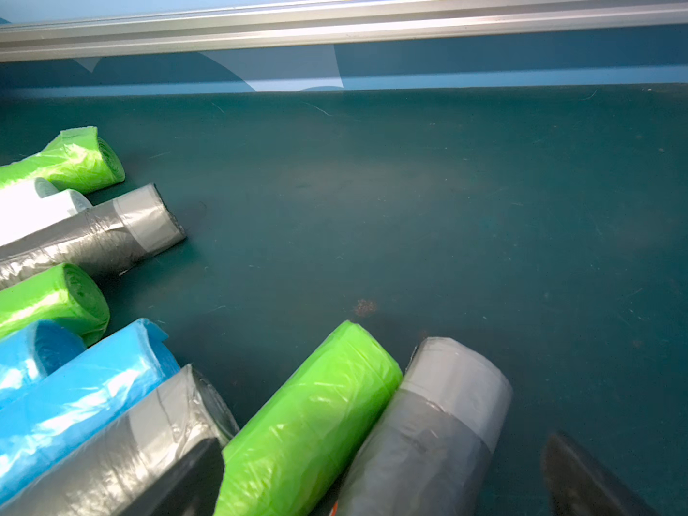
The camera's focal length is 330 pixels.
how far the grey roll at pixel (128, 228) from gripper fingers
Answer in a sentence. Right now, the grey roll at pixel (128, 228) is 9.5 in from the gripper tips.
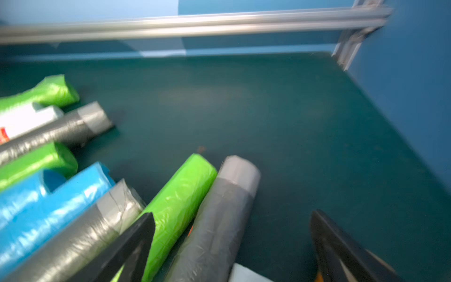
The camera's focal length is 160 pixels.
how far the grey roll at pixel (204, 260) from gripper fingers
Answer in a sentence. Right now, the grey roll at pixel (204, 260) is 2.2 in from the gripper tips.
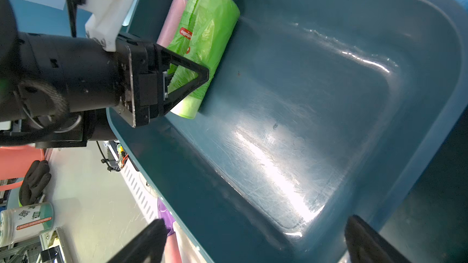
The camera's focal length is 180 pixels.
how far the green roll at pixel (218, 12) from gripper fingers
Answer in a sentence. Right now, the green roll at pixel (218, 12) is 8.8 in from the gripper tips.
